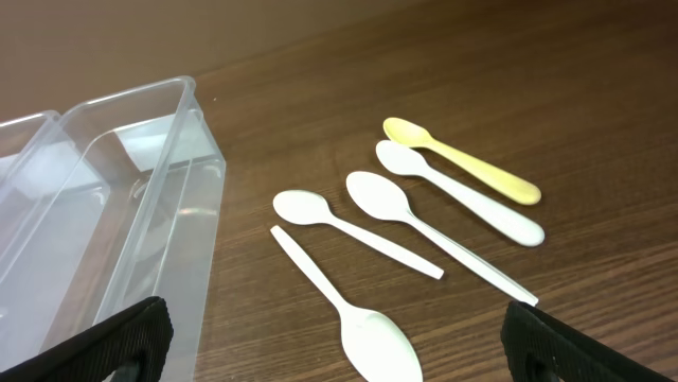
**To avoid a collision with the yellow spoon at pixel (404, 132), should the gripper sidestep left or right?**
Left.

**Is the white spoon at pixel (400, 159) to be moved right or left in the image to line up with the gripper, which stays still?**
Left.

